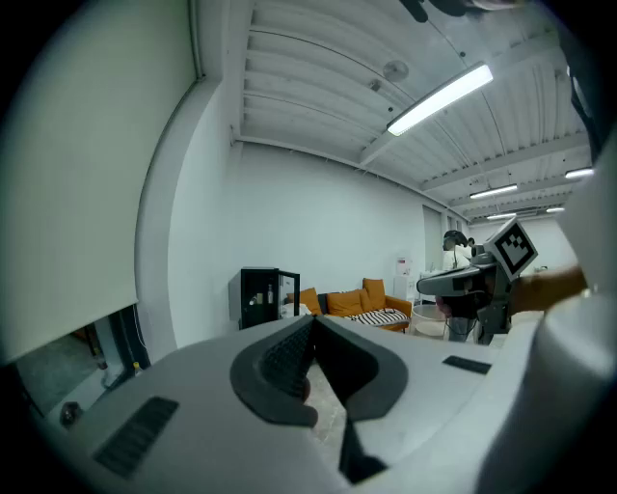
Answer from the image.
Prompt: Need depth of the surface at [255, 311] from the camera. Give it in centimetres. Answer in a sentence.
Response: It's about 143cm away.

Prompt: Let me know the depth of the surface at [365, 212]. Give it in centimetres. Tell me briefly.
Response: 241cm or so.

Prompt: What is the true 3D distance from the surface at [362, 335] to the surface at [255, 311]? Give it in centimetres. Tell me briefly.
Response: Around 164cm, point to point.

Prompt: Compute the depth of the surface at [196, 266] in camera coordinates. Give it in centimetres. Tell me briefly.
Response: Looks like 97cm.

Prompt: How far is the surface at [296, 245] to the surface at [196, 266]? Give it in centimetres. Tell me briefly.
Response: About 121cm, straight-line.

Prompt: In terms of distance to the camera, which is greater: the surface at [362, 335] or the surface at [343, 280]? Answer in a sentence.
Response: That's the surface at [343, 280].

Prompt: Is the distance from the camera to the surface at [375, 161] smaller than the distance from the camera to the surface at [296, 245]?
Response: nope

